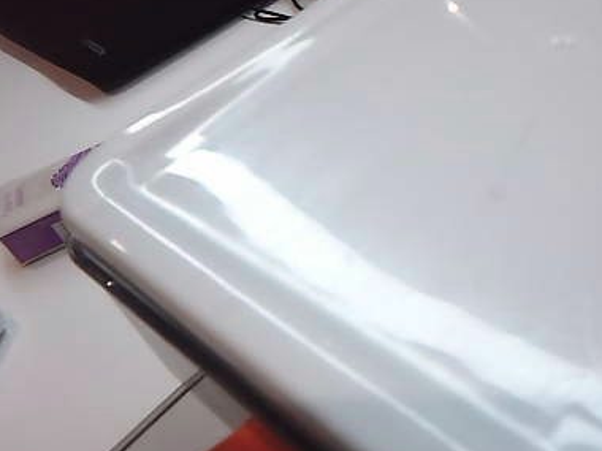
Does the point at column 140, row 149 appear closer to the camera than the point at column 420, row 420 in this picture?
=> nope
I need the actual distance from the point at column 251, row 136 to the point at column 78, row 100, not the on-screen one. Report lengths in inches. No need to be exact.
=> 19 in
What depth would a depth sensor at the camera report for the point at column 251, row 136? Report lengths in inches. No need to be exact.
=> 6 in
How far off is the point at column 599, row 16 from whoever took this picture? Report lengths in inches. No need to be exact.
=> 5 in
